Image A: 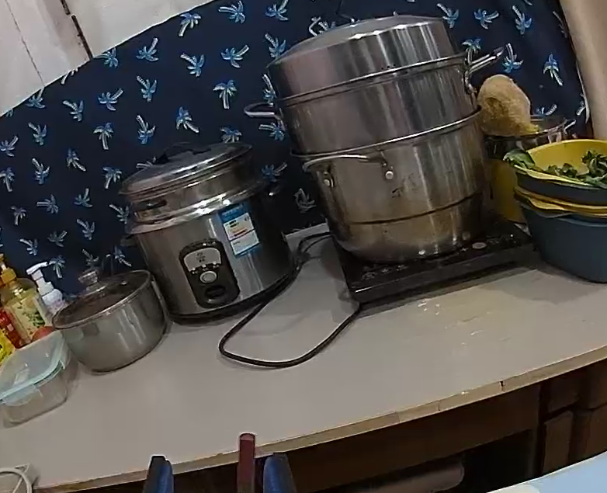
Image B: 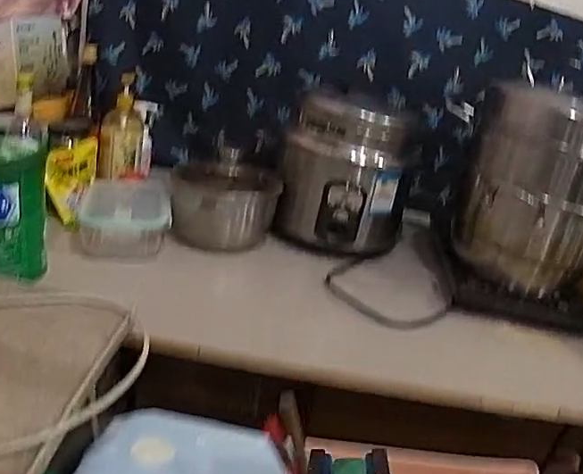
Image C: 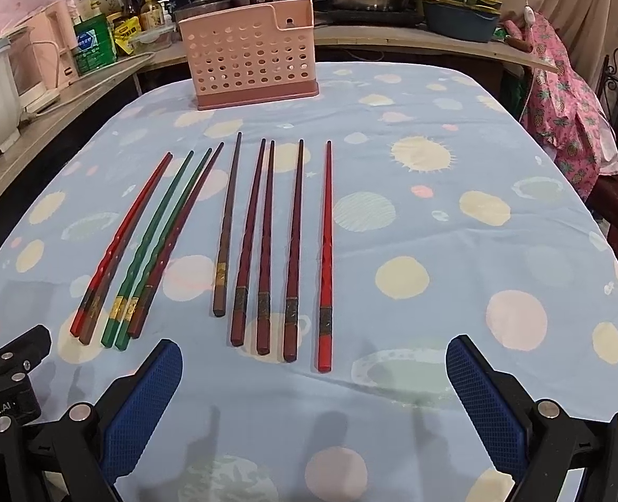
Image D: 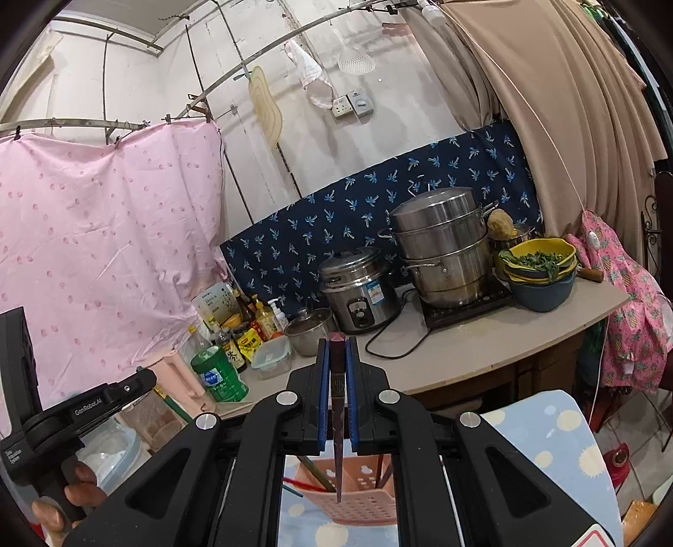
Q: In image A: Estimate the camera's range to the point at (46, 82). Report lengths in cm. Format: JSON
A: {"answer_cm": 98.0}
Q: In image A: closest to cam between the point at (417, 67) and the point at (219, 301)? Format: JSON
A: {"answer": "point at (417, 67)"}
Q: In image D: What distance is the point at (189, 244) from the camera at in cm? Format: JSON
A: {"answer_cm": 97.6}
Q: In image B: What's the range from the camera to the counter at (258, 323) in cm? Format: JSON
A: {"answer_cm": 71.5}
